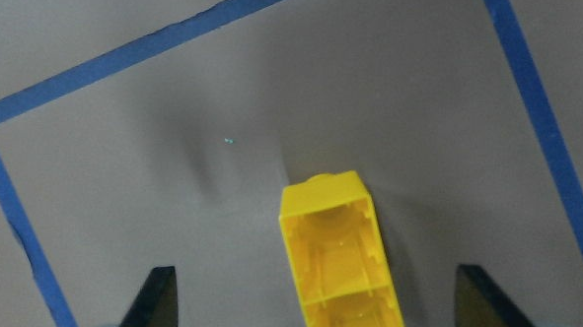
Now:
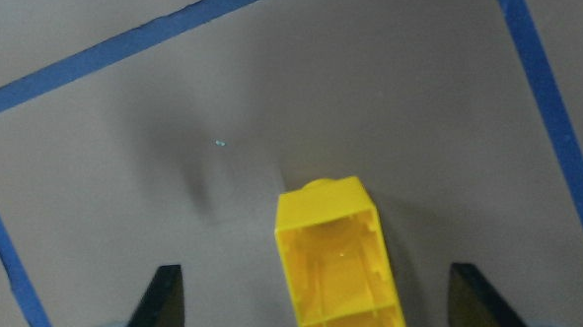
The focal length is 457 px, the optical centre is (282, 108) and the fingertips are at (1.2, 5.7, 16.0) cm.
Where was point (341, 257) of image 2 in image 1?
[341, 246]
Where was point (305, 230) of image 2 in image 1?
[306, 218]
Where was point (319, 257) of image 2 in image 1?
[320, 245]
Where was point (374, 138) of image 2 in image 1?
[371, 136]
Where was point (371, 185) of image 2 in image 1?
[368, 180]
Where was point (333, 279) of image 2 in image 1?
[333, 264]
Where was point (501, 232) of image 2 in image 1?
[492, 225]
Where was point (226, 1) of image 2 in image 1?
[234, 9]
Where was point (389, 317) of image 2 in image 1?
[383, 298]
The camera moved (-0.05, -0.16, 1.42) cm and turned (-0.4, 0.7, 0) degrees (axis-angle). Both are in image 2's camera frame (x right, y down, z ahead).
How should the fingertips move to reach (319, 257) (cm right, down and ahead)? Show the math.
Same point in image 1: (320, 245)
Lens distortion: small
With the camera's turn undone = (320, 245) rotated by (0.4, -0.7, 0) degrees = (314, 241)
Parallax in y = 241 − 257 = -16 px
Pixels from centre = 241 − 108 = 133 px
Depth = (focal length × move down − pixels from centre × move ahead) / parallax = (457 × (-0.16) − 133 × 1.42) / (-16) = (-73.12 − 188.86) / (-16) = -261.98 / (-16) = 16.4 cm
Right of the camera = (x − centre x) × depth / focal length = (319 − 282) × 16.4 / 457 = 1.3 cm
Down from the camera = (y − centre y) × depth / focal length = (257 − 108) × 16.4 / 457 = 5.3 cm
From the fingertips = (right, down, depth) − fingertips = (1.3, 5.3, 16.4) − (1.2, 5.7, 16.0) = (0.1, -0.4, 0.4) cm
Would the fingertips close on that exact spot? yes
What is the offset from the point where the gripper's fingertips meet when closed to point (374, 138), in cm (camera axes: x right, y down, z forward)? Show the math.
Same point in image 1: (371, 136)
Lens distortion: small
With the camera's turn undone = (371, 136) rotated by (0.4, -0.7, 0) degrees = (365, 133)
Parallax in x = 365 − 374 = -9 px, too small to triangulate
Depth ≈ 18.8 cm
Right of the camera = (x − centre x) × depth / focal length = (374 − 282) × 18.8 / 457 = 3.8 cm
Down from the camera = (y − centre y) × depth / focal length = (138 − 108) × 18.8 / 457 = 1.2 cm
From the fingertips = (right, down, depth) − fingertips = (3.8, 1.2, 18.8) − (1.2, 5.7, 16.0) = (2.6, -4.5, 2.8) cm
Would the fingertips close on that exact spot? no
